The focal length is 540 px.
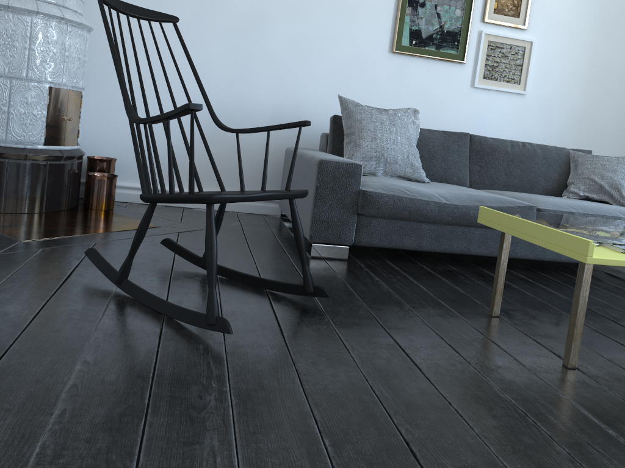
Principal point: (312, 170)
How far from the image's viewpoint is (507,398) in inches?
53.1

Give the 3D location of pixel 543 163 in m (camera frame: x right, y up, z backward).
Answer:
(1.55, 0.05, -3.60)

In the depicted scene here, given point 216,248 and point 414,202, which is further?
point 414,202

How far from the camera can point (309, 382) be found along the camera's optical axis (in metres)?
1.30

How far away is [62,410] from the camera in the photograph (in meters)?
1.06

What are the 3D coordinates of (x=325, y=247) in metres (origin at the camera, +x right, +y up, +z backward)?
(0.06, -0.37, -2.59)

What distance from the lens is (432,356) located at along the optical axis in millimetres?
1560

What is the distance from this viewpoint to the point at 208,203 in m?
1.51

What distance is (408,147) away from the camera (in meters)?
3.11

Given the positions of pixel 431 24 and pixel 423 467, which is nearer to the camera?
pixel 423 467

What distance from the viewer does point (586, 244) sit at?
1490 millimetres

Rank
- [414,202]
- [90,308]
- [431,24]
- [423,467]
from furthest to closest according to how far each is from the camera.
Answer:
[431,24], [414,202], [90,308], [423,467]

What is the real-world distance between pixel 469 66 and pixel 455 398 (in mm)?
2985

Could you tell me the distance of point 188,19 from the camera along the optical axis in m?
3.45

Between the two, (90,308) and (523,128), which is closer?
(90,308)

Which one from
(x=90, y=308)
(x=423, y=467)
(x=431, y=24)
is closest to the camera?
(x=423, y=467)

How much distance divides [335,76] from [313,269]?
1.71 metres

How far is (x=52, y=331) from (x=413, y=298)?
1.30 metres

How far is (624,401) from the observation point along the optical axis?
4.64ft

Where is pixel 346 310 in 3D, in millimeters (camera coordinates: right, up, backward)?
(120, -490, -1871)

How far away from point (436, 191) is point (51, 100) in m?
2.07

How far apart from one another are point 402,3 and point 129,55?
1.86 m

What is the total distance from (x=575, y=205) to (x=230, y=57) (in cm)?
226
